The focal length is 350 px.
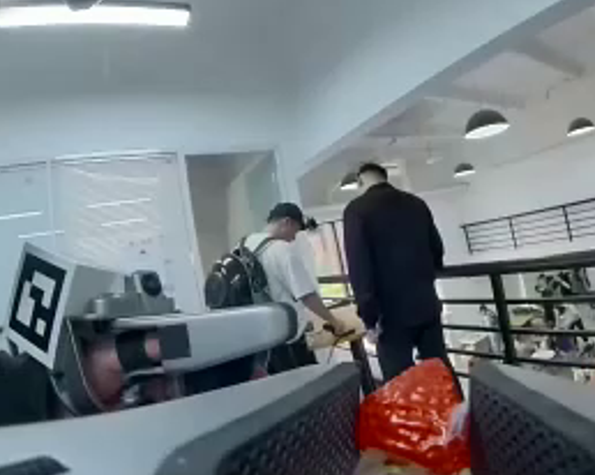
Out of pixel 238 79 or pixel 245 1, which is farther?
pixel 238 79

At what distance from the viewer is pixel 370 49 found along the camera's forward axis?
1.90 meters

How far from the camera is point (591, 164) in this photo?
4047 millimetres

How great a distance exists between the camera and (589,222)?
425.3 cm

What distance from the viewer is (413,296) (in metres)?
1.41

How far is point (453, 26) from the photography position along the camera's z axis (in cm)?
131.2

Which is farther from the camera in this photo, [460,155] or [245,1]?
[460,155]

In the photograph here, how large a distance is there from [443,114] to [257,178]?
10.982ft

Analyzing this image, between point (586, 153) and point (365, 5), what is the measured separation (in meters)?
4.65

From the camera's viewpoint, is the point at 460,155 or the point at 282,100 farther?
the point at 460,155

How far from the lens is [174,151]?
8.646ft

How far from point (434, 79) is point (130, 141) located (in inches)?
85.67

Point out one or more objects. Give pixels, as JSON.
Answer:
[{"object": "red strawberry", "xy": [420, 420]}]

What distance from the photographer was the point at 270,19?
8.173 feet

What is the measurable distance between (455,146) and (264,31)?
14.465ft

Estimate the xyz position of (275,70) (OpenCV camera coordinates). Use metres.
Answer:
(-0.244, -1.416, 2.884)

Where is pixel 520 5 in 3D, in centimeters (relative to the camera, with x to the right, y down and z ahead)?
(80.6, -91.4, 98.6)

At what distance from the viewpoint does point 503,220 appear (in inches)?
228.06
